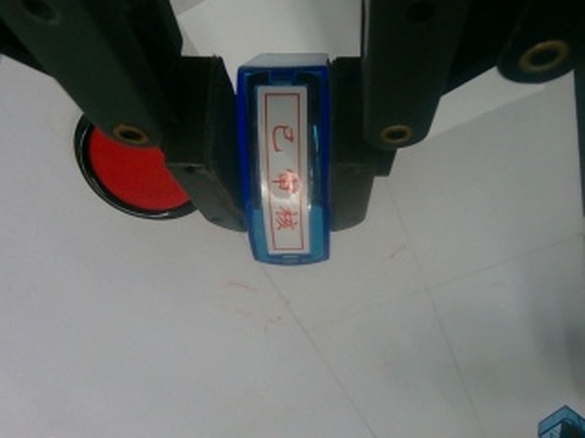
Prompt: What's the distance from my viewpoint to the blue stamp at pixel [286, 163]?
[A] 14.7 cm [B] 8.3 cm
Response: [B]

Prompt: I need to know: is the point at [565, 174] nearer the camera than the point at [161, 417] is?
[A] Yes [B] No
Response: [A]

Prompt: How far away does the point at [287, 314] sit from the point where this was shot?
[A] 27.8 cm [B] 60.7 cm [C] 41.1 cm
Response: [A]

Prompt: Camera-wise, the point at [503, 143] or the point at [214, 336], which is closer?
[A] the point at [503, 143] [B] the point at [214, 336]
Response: [A]

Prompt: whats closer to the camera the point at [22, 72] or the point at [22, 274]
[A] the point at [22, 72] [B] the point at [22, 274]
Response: [A]

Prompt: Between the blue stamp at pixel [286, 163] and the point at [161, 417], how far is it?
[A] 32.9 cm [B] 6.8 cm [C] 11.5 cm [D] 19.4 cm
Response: [A]

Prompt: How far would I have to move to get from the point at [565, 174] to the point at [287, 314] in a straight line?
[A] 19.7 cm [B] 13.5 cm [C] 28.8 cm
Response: [A]

